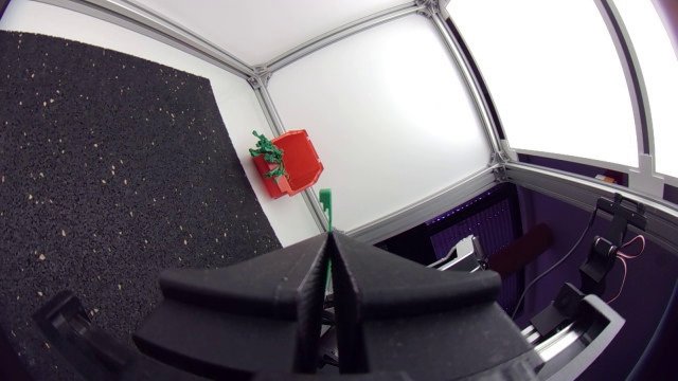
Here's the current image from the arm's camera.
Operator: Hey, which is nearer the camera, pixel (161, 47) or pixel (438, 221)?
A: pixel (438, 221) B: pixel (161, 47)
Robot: B
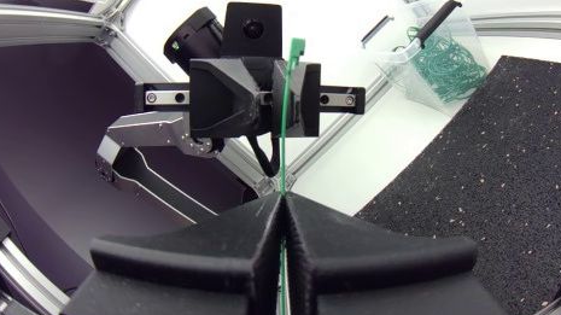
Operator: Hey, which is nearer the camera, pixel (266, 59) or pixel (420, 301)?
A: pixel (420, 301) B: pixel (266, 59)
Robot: A
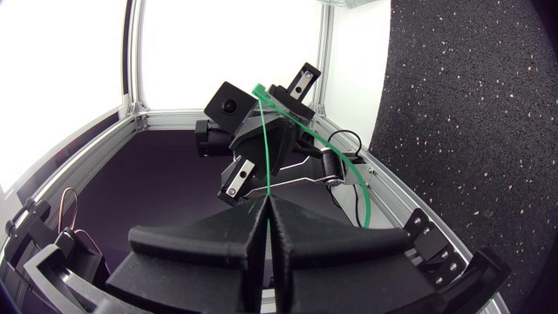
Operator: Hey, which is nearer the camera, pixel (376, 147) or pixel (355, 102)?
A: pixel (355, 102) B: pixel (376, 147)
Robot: B
